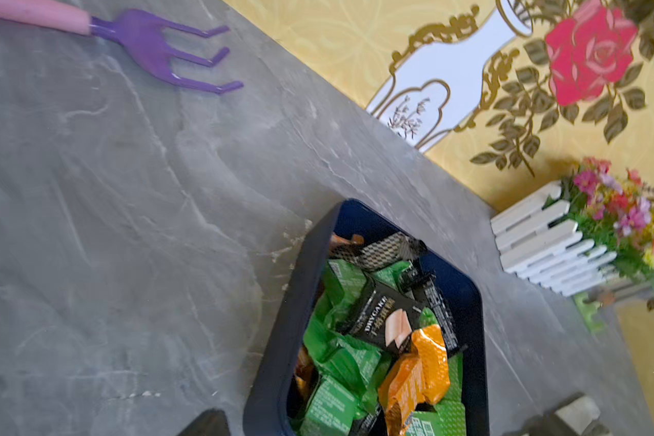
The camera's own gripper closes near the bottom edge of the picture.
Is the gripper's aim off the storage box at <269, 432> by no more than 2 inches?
no
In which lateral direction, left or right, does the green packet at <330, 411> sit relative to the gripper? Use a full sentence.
Relative to the end effector, the green packet at <330, 411> falls on the left.
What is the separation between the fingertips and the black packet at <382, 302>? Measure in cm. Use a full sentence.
From the end effector fingertips to the black packet at <382, 302> it is 16.4 centimeters.
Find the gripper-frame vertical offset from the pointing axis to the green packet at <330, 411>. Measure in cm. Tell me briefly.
The gripper should go 11.6 centimeters down.
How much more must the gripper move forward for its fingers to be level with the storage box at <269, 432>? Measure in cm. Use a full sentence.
The remaining forward travel before the fingers are even with the storage box at <269, 432> is 6.9 centimeters.
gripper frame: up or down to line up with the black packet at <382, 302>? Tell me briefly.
Move down.
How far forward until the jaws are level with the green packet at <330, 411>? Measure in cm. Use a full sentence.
Ignoring sideways offset, the green packet at <330, 411> is ahead of the fingertips along the gripper's axis by 9.6 centimeters.
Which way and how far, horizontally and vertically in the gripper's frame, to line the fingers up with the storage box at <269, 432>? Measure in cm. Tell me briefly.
Go 6.1 centimeters left and 9.9 centimeters down.
